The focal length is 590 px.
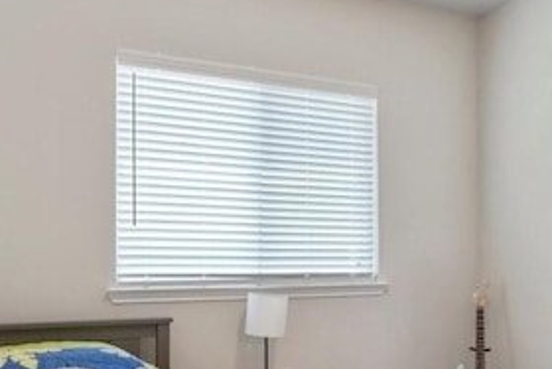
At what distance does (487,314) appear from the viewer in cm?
337

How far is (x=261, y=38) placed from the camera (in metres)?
3.17

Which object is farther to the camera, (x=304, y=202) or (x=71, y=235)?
(x=304, y=202)

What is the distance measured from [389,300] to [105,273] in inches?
61.3

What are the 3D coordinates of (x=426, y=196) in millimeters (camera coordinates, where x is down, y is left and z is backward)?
(82, -896, -3451)

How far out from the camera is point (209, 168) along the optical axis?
298 cm

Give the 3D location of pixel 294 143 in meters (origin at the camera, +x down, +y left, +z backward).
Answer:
(-0.21, -0.11, -3.19)

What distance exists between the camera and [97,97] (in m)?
2.82

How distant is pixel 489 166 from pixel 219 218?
1.68m

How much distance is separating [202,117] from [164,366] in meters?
1.22

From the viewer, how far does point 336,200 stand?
325 cm

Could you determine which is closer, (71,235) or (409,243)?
(71,235)

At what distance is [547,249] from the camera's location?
10.0ft

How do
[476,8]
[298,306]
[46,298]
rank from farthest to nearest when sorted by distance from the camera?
[476,8]
[298,306]
[46,298]

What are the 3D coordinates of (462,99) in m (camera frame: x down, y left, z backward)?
(-0.50, -1.14, -3.63)

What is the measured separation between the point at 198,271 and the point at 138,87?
3.01 feet

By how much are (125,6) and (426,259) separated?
2084mm

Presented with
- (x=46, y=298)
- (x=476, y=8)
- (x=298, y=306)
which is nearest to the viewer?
(x=46, y=298)

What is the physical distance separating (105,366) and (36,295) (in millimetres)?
566

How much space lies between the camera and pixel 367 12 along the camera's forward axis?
3.44 meters

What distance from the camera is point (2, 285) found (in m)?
2.55

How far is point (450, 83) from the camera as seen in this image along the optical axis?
3613 millimetres
